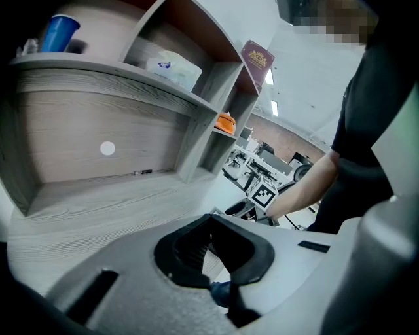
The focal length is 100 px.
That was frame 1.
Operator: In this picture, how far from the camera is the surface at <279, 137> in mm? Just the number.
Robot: 4024
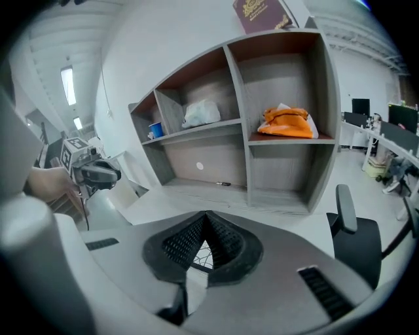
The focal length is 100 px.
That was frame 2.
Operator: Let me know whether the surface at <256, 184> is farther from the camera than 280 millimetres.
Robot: yes
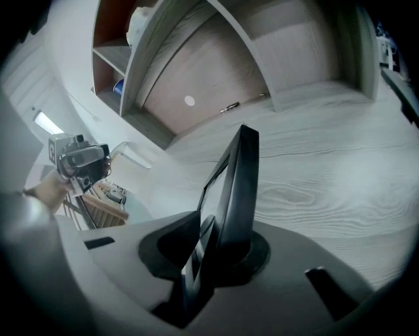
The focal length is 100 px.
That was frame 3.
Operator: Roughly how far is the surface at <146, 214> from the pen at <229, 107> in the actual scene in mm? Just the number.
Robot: 521
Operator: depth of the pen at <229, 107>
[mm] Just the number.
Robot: 345
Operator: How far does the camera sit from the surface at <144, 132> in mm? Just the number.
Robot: 523
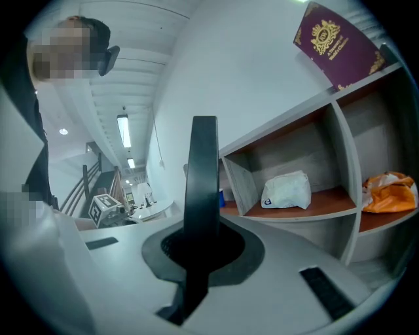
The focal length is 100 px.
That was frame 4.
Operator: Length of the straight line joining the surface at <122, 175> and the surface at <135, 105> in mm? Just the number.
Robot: 3523
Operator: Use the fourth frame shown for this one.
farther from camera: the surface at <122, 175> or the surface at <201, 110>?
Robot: surface at <122, 175>
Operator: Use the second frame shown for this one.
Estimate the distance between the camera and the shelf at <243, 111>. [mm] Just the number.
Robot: 230
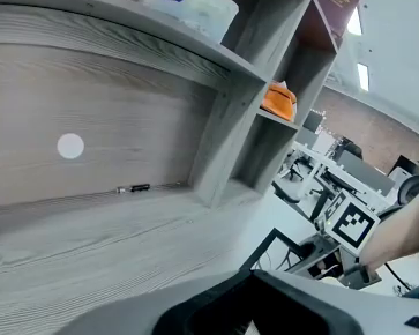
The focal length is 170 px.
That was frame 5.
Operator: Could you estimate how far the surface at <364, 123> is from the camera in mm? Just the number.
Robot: 3436
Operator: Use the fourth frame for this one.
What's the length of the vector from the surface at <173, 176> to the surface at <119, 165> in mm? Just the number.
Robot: 4074
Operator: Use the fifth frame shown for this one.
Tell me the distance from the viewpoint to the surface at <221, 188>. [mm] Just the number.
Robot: 442
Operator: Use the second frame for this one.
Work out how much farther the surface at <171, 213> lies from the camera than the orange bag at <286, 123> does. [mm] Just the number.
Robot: 228
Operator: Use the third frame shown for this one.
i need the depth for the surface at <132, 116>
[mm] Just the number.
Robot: 463
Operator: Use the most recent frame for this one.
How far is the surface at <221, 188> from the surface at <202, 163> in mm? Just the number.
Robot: 91
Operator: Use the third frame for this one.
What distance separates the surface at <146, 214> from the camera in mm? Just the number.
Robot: 317
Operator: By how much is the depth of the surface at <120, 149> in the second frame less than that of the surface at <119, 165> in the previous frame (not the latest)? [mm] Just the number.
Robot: 2067
